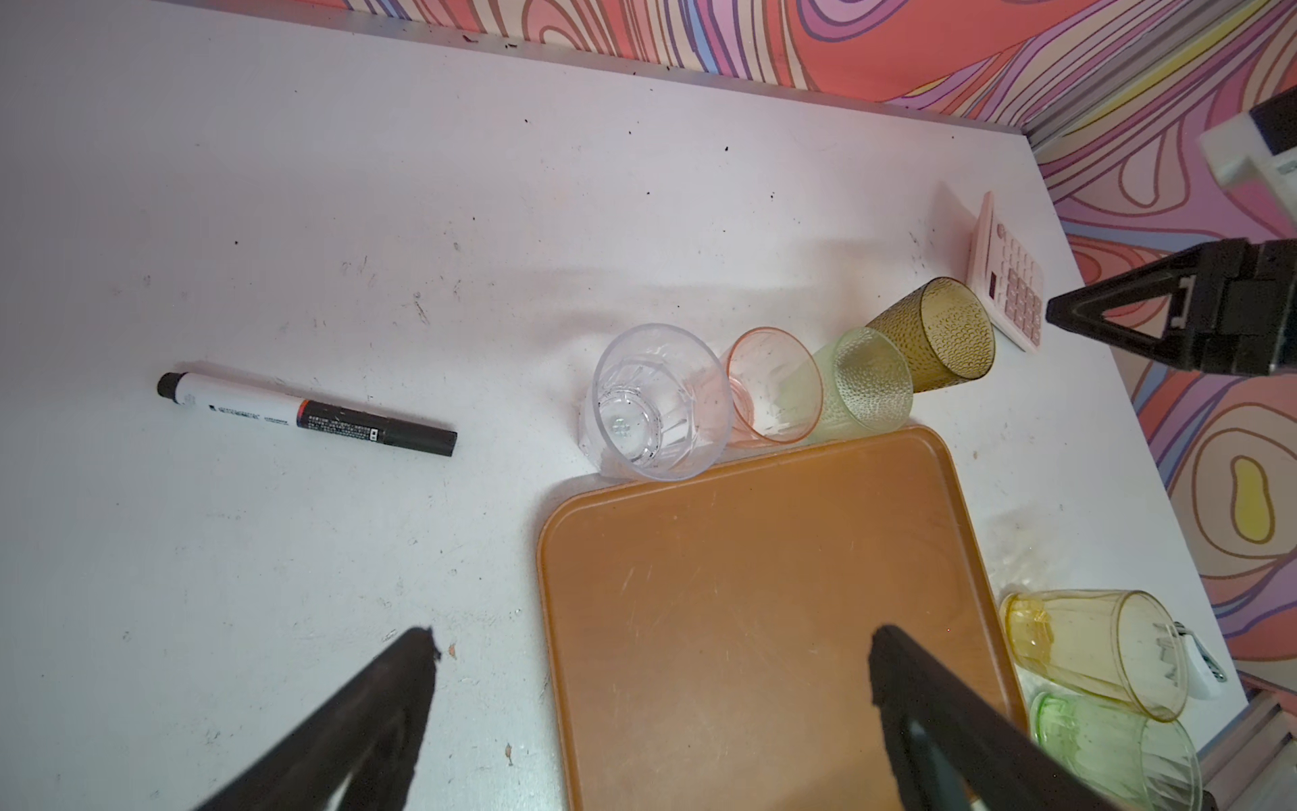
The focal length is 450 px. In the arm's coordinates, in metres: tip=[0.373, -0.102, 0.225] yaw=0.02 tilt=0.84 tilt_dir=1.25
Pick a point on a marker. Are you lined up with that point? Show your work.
Marker: at (191, 390)
Spot straight below the gripper: (528, 592)
Error right in the image ≈ -0.182 m
Error up in the image ≈ 0.098 m
Image right, in the arm's axes = (cos(yaw), sin(yaw)) = (cos(0.02), sin(0.02)) = (1.000, 0.020)
Image up, in the arm's axes = (-sin(yaw), cos(yaw)) = (-0.020, 1.000)
Move = error right * image right + error up * image up = -0.182 * (1.000, 0.020) + 0.098 * (-0.020, 1.000) = (-0.184, 0.094) m
New position = tip + move = (0.373, -0.102) + (-0.184, 0.094) = (0.189, -0.008) m
Distance to move = sqrt((-0.184)^2 + 0.094^2) = 0.207 m
Lined up (within 0.02 m)? 0.207 >= 0.02, so no
